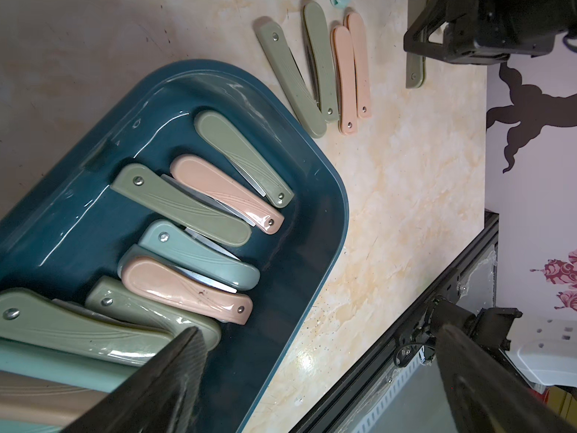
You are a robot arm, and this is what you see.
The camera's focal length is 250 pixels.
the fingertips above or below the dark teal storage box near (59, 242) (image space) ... Below
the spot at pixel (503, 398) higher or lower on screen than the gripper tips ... Lower
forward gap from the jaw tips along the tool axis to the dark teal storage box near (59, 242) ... 6 centimeters
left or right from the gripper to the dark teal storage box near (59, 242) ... Left
